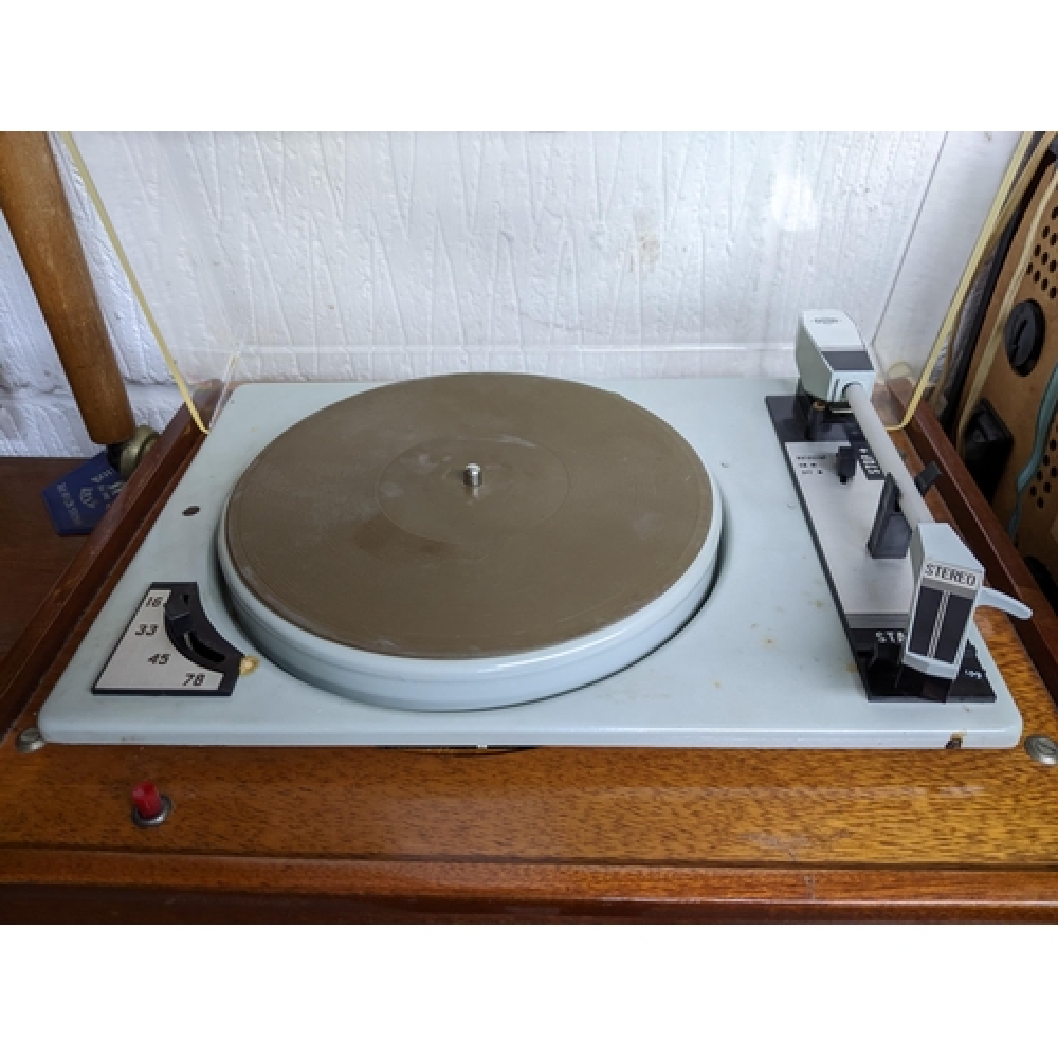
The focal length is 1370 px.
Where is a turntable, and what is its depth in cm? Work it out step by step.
Position in the image: (549, 576)
Endpoints: (117, 585), (980, 568)
Apparent size = sqrt((980 - 117)**2 + (585 - 568)**2) = 863 px
True size ~ 38.4 cm
Depth = focal length * true size / apparent size = 1370 * 38.4 / 863 = 61.0 cm
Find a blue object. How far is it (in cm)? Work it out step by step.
Position in the image: (83, 496)
Endpoints: (56, 530), (111, 466)
Apparent size = sqrt((111 - 56)**2 + (530 - 466)**2) = 84 px
True size ~ 5.0 cm
Depth = focal length * true size / apparent size = 1370 * 5.0 / 84 = 81.5 cm
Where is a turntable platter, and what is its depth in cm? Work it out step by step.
Position in the image: (470, 536)
Endpoints: (225, 561), (716, 515)
Apparent size = sqrt((716 - 225)**2 + (561 - 515)**2) = 493 px
True size ~ 22.6 cm
Depth = focal length * true size / apparent size = 1370 * 22.6 / 493 = 62.8 cm
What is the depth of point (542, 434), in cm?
69.1
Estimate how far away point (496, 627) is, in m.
0.576
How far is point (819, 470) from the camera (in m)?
0.679
